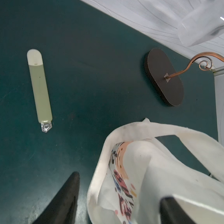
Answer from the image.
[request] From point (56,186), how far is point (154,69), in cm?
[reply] 40.5 cm
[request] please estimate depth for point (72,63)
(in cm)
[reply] 31.8 cm
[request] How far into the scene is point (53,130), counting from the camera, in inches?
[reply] 11.4 in
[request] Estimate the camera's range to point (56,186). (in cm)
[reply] 28.6 cm
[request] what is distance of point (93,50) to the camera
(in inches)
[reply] 13.7 in
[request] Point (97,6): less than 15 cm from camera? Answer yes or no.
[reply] no
